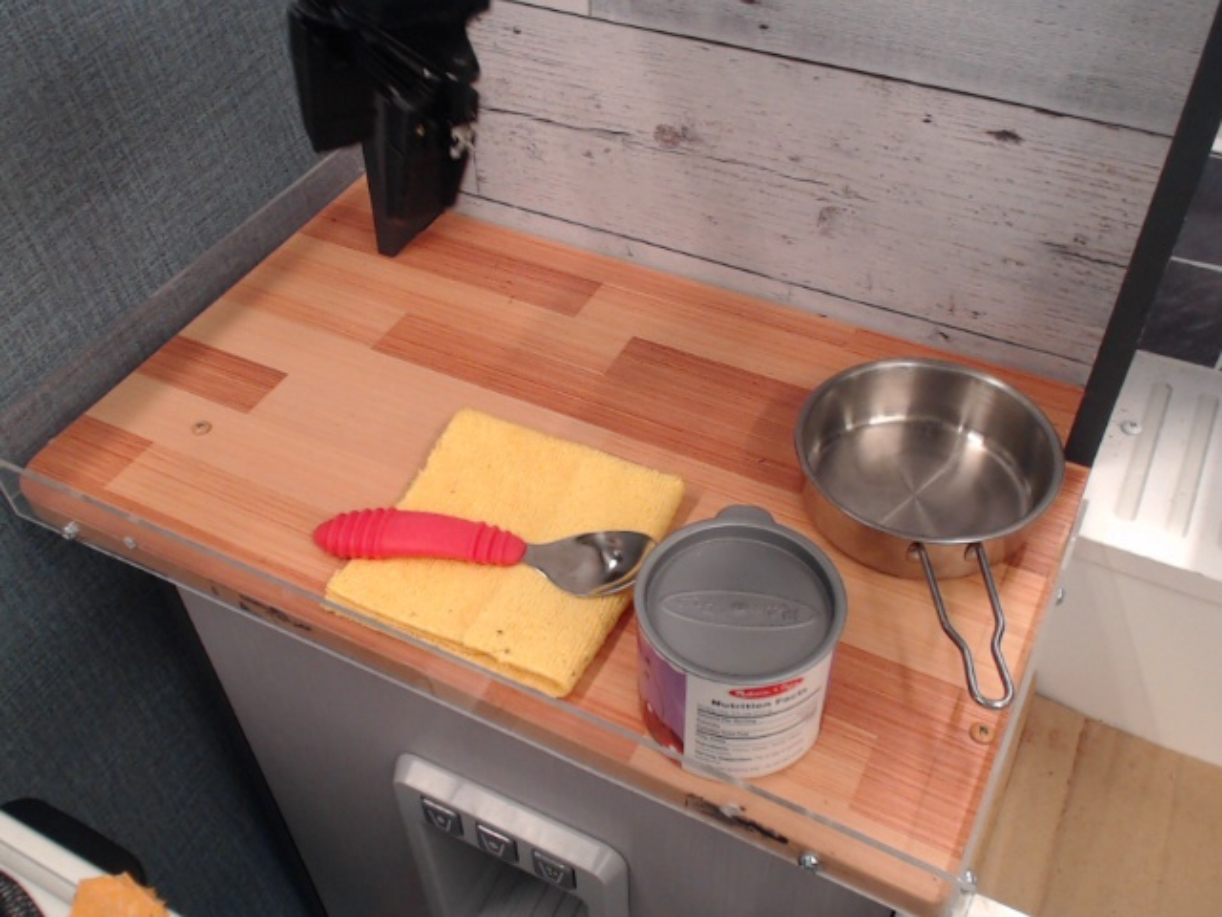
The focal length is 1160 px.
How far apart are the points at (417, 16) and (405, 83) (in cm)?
2.1
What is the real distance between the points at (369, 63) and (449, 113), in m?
0.045
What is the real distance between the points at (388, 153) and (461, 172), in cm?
2.7
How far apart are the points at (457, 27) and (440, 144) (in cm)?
3.9
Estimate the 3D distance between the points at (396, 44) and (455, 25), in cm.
2.4
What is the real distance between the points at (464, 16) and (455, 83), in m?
0.040
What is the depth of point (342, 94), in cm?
42.8
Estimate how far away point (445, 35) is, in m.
0.374
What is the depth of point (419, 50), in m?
0.365
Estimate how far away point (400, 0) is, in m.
0.369
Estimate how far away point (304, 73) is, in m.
0.414
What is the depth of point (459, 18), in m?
0.383
